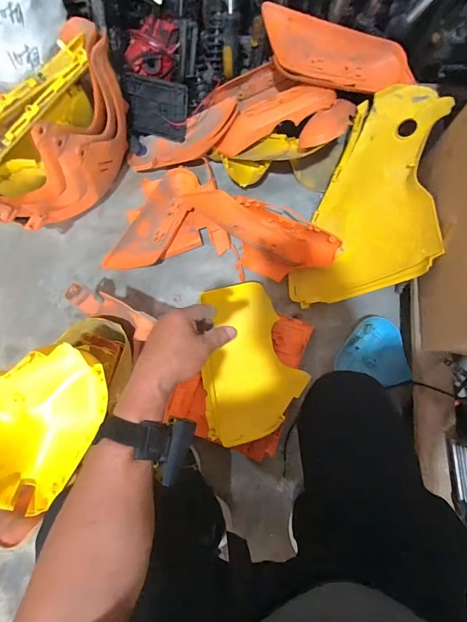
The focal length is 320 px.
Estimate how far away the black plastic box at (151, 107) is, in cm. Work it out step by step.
Endpoints: (136, 74), (136, 136)
Physical span ~ 16.1 cm
Span in pixels = 136 - 74 = 62 px
Depth = focal length * physical span / span in pixels = 320 * 16.1 / 62 = 83.1 cm
